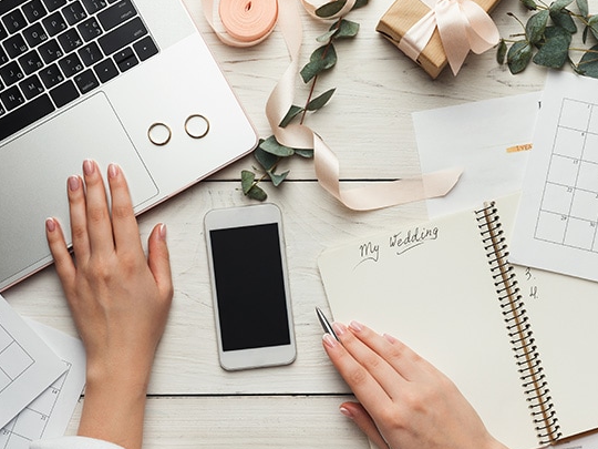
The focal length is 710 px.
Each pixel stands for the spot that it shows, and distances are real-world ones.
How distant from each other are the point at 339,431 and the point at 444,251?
0.23 m

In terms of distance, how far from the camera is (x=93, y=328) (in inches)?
30.3

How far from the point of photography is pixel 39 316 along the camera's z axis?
79 cm

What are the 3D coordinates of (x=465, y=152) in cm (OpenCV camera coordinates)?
(19, -8, 80)

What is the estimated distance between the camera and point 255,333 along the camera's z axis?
2.57 ft

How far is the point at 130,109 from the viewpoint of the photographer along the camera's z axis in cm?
76

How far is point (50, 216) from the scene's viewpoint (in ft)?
2.50

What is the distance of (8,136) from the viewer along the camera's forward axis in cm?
75

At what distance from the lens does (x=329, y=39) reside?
791mm

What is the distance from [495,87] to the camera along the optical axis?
808 millimetres

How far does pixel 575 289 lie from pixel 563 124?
0.19 metres

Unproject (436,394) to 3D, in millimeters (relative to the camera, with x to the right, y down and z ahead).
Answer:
(147, 181, 758)

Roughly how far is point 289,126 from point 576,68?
330 millimetres

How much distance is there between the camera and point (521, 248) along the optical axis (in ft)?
2.61

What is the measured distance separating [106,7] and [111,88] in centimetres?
8

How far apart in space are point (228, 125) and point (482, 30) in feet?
0.95

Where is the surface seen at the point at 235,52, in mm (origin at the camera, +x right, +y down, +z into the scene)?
(-72, -194, 812)

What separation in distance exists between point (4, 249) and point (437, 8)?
1.73 ft
